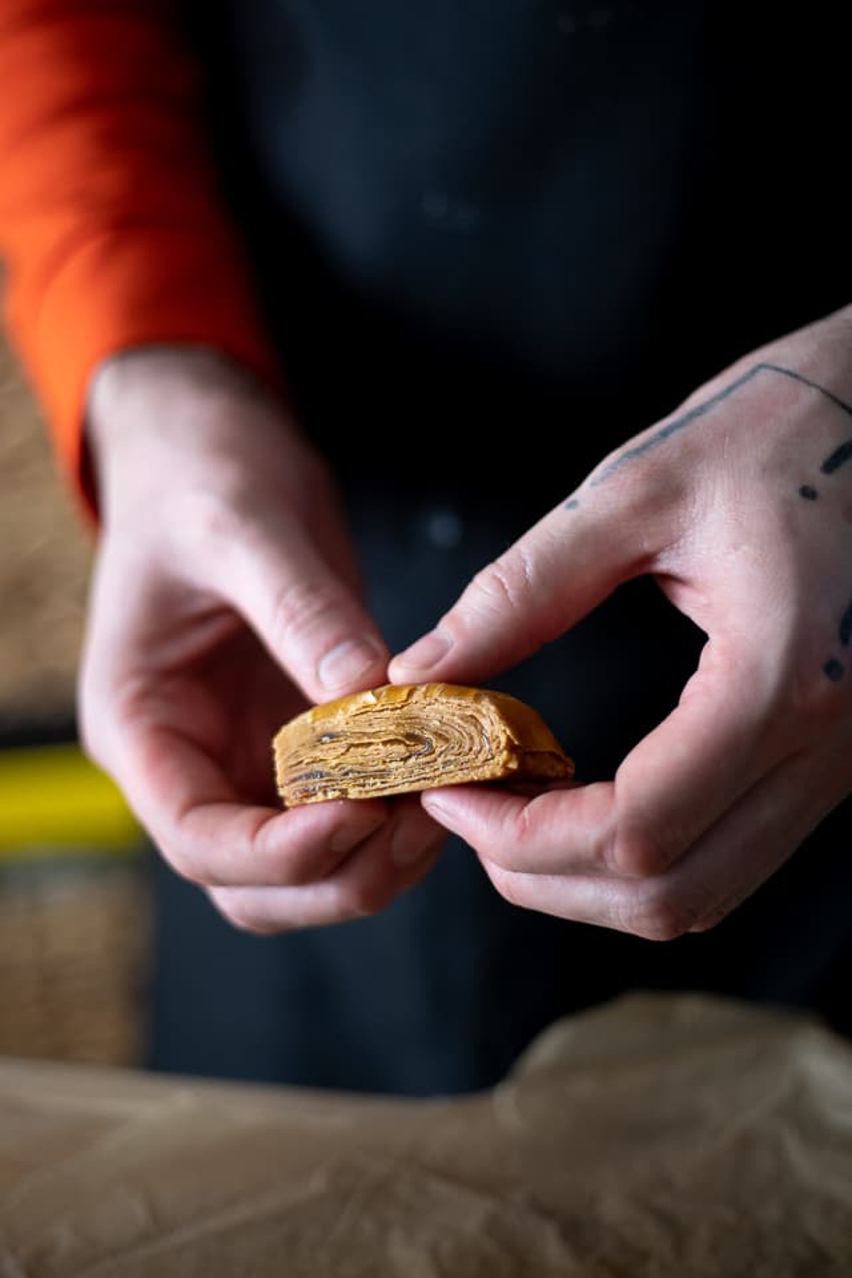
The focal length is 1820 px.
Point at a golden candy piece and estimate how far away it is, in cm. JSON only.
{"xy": [412, 742], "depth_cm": 38.5}
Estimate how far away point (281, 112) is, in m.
0.520
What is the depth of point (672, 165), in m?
0.464
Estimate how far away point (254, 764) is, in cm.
46.8
